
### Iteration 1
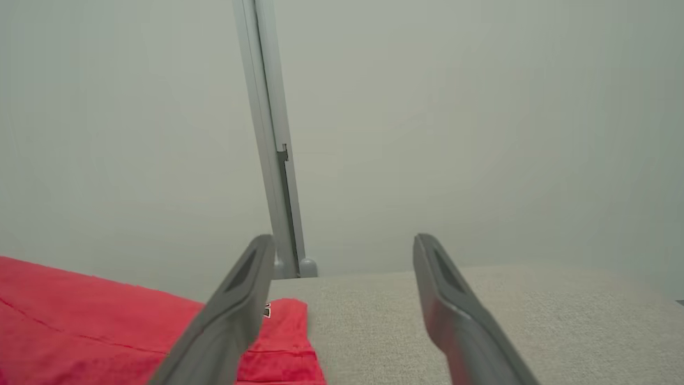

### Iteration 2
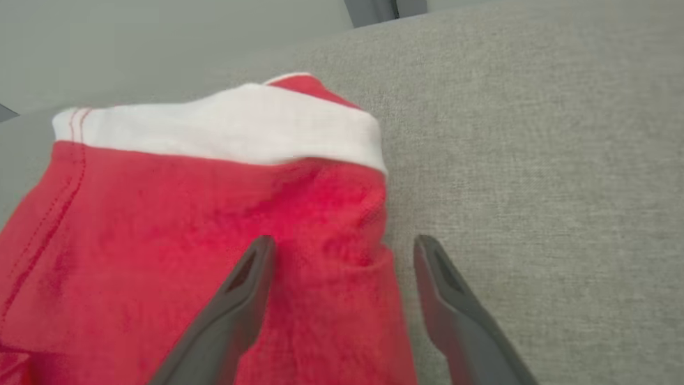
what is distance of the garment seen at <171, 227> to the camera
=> About 12.7 cm
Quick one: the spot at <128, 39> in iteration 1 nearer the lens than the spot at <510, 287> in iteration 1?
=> Nope
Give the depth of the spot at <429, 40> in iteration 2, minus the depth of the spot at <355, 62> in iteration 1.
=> -45.2 cm
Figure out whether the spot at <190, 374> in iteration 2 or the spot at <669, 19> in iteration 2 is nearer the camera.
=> The spot at <190, 374> in iteration 2
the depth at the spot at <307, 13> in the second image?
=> About 53.3 cm
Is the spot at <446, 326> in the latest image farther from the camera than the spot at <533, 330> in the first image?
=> Nope
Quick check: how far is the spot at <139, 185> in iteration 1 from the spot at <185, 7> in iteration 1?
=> About 36.4 cm
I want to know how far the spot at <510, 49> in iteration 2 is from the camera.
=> About 17.2 cm
